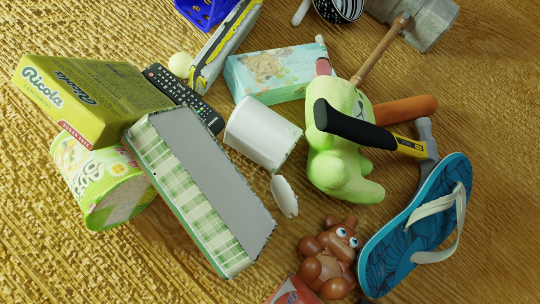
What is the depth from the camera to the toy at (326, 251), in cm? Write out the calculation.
Edges: (330, 214), (330, 300)
True size parallel to the image plane ≈ 11.5 cm
Size in the image = 300 - 214 = 86 px
Focal length ≈ 390 px
Depth = focal length * true size / size in the image = 390 * 11.5 / 86 = 52.2 cm
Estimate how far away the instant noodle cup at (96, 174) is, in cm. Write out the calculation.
Edges: (63, 130), (112, 228)
True size parallel to the image plane ≈ 13.1 cm
Size in the image = sqrt((112 - 63)^2 + (228 - 130)^2) = 110 px
Depth = focal length * true size / size in the image = 390 * 13.1 / 110 = 46.4 cm
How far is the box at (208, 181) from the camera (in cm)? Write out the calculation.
Edges: (147, 113), (254, 263)
True size parallel to the image plane ≈ 22.2 cm
Size in the image = sqrt((254 - 147)^2 + (263 - 113)^2) = 184 px
Depth = focal length * true size / size in the image = 390 * 22.2 / 184 = 47.1 cm
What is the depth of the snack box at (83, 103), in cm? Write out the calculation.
Edges: (22, 56), (119, 139)
True size parallel to the image plane ≈ 16.0 cm
Size in the image = sqrt((119 - 22)^2 + (139 - 56)^2) = 128 px
Depth = focal length * true size / size in the image = 390 * 16.0 / 128 = 48.8 cm
